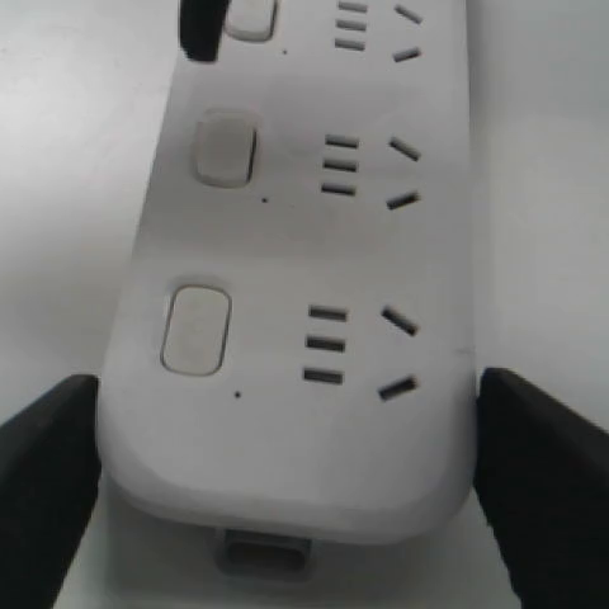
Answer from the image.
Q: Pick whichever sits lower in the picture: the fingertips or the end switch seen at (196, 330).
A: the fingertips
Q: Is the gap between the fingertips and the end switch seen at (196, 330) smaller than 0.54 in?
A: no
